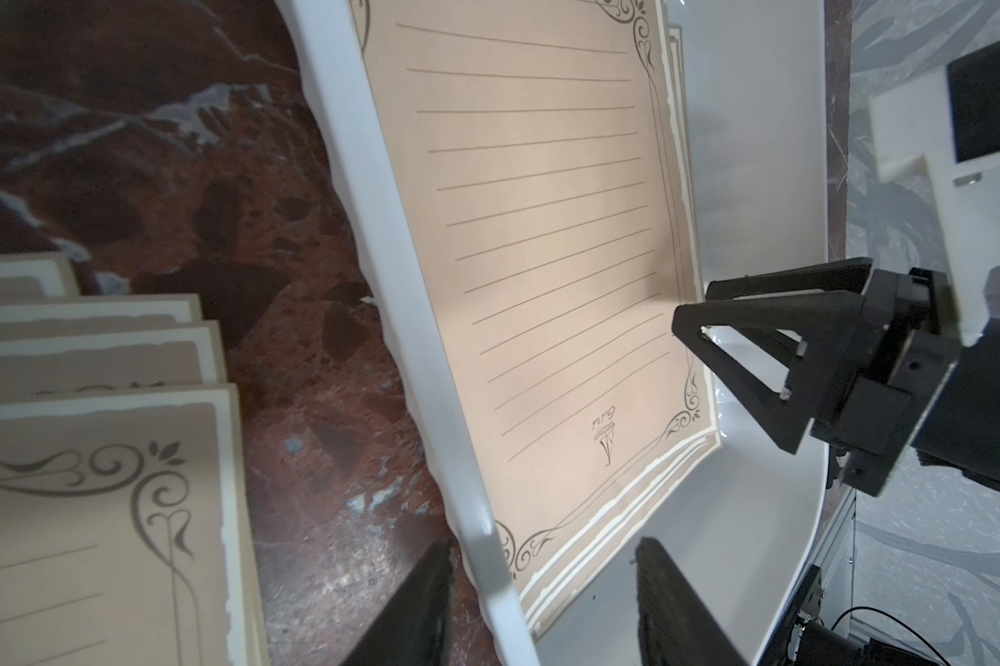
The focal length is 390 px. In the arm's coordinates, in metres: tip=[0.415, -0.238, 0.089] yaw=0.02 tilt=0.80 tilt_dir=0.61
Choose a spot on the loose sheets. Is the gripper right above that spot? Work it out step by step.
Loose sheets: pixel (107, 533)
Spot straight below the gripper: (423, 470)
Gap right in the picture ≈ -0.083 m
Gap up in the picture ≈ 0.005 m, ignoring height (the point only appears below the landing spot because of the viewpoint)
Picture right, in the arm's axes = (cos(yaw), sin(yaw)) = (cos(0.02), sin(0.02)) = (1.000, 0.020)
Picture up, in the arm's axes = (-sin(yaw), cos(yaw)) = (-0.020, 1.000)
Move = gap right × picture right + gap up × picture up = -0.083 × (1.000, 0.020) + 0.005 × (-0.020, 1.000) = (-0.083, 0.003) m
Goal = tip + move = (0.415, -0.238) + (-0.083, 0.003) = (0.332, -0.235) m
Distance to move = √((-0.083)² + 0.003²) = 0.083 m
Lined up (within 0.02 m)? 0.083 ≥ 0.02, so no
